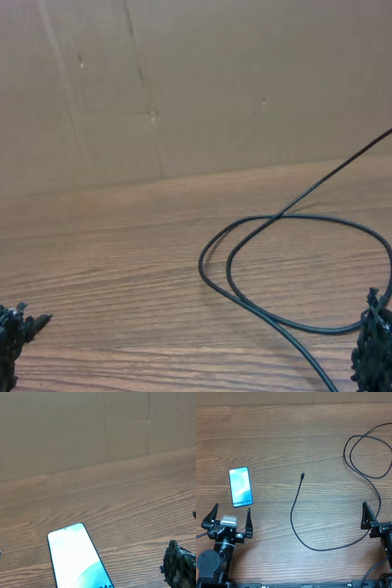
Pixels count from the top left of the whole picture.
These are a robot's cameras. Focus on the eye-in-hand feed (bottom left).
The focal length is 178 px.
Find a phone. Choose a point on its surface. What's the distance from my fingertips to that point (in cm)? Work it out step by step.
Where the fingertips would meet: at (81, 553), depth ≈ 9.5 cm
Phone: at (74, 558), depth ≈ 28.6 cm
Forward = object depth - fingertip depth = 28.6 - 9.5 = 19.1 cm
Right of the fingertips ≈ -1.3 cm
Down from the fingertips ≈ 7.7 cm
Straight-line distance = √(forward² + right² + down²) = √(19.1² + (-1.3)² + 7.7²) = 20.6 cm
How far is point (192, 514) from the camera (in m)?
0.343
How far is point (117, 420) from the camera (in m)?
0.574
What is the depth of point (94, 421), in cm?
56.8
